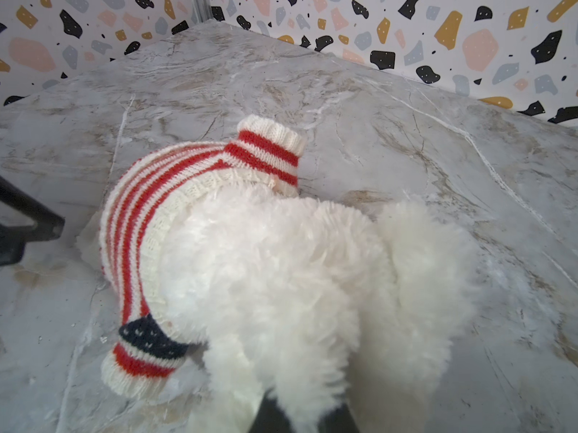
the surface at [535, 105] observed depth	414 millimetres
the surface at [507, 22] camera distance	377 millimetres
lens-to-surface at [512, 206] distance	290 millimetres
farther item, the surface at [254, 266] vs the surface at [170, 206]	The surface at [170, 206]
